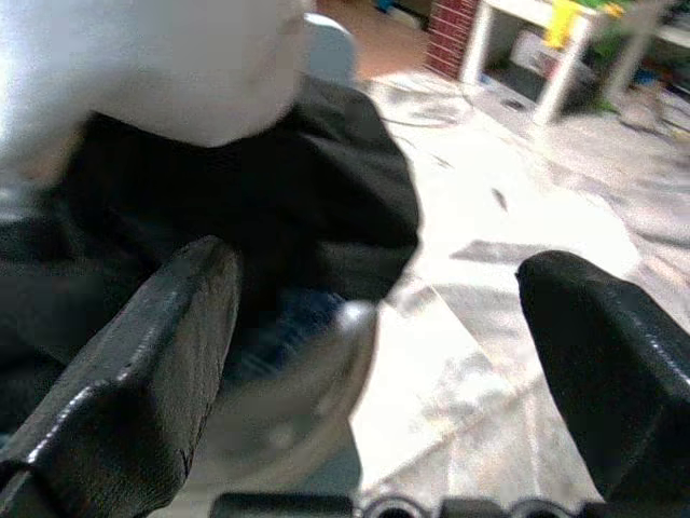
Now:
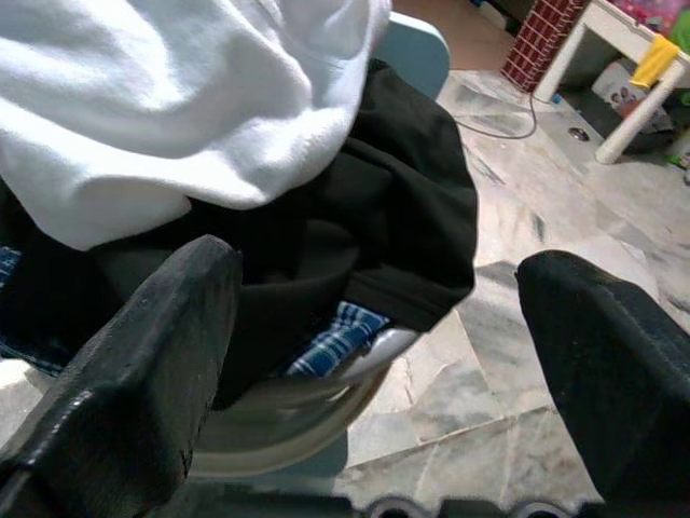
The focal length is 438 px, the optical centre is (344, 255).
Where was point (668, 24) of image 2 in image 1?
out of view
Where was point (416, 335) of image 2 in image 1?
[374, 305]
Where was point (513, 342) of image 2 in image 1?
[505, 315]
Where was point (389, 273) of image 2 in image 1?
[333, 250]
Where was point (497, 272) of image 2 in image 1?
[473, 250]
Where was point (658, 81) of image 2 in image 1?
[568, 38]
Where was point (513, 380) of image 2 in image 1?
[515, 350]
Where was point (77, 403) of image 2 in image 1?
on the gripper
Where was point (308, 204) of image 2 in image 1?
[229, 198]
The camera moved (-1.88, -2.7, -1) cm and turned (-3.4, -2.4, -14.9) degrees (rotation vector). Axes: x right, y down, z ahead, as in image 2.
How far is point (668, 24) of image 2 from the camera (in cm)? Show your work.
Same point in image 1: out of view, so can't triangulate
Depth ≈ 130.7 cm
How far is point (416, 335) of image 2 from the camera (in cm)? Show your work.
Same point in image 1: (374, 305)
Lens distortion: small
Without the rotation = (374, 305) rotated by (3.4, 2.4, 14.9) degrees = (382, 288)
Disparity in y = 288 - 335 = -47 px
Pixels from centre = 288 - 255 = 33 px
Depth = (focal length × move down - pixels from centre × move ahead) / disparity = (438 × (-2.7) - 33 × (-1)) / (-47) = (-1182.6 - (-33)) / (-47) = -1149.6 / (-47) = 24.5 cm
